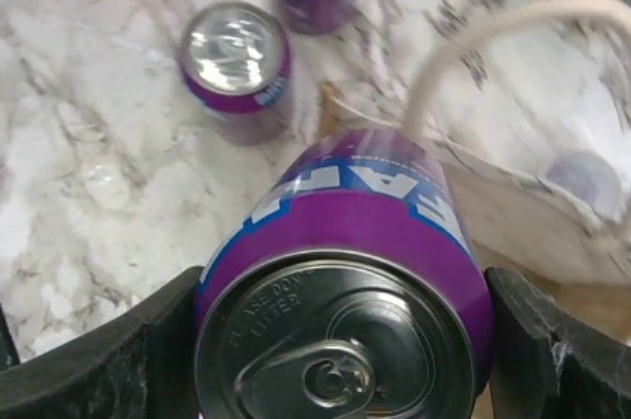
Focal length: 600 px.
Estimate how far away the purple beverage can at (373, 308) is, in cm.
11.9
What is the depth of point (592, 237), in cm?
31.2
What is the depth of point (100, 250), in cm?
41.3
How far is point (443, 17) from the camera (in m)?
0.46
